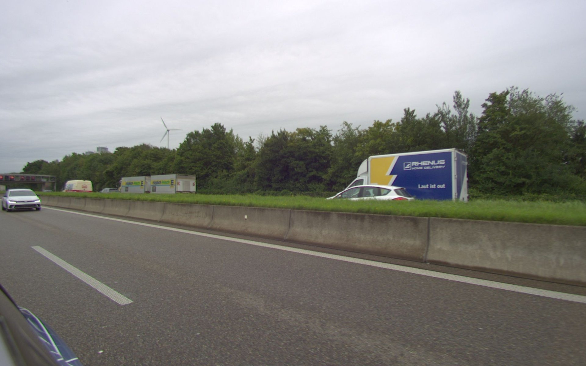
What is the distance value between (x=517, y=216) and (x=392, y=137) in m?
37.6

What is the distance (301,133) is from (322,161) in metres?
6.36

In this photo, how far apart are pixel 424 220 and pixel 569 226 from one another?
2.05 metres

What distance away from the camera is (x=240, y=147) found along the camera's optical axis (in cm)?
7200

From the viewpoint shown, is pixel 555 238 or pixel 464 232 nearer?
pixel 555 238

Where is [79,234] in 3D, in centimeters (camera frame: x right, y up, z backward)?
(-679, -167, -990)

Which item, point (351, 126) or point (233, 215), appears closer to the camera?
point (233, 215)

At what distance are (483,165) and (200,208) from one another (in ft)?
37.0

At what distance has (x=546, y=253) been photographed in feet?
15.1

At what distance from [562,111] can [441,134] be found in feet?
33.3

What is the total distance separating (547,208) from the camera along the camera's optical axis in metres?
5.91

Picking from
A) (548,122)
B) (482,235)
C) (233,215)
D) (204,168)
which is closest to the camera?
(482,235)

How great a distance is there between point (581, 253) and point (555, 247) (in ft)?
0.92

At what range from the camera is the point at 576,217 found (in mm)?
4651

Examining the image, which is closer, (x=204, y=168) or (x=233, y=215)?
(x=233, y=215)

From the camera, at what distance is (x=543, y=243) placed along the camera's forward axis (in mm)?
4646

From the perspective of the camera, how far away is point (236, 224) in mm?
9470

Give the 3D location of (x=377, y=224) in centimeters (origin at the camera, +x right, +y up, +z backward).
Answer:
(189, -89, -647)

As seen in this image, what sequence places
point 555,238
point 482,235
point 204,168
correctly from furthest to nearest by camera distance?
point 204,168
point 482,235
point 555,238

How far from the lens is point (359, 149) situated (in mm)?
40328

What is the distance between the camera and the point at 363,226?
21.7 ft

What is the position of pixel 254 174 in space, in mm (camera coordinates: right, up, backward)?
(-6489, 1438, -58173)

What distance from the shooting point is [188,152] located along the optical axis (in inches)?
2828
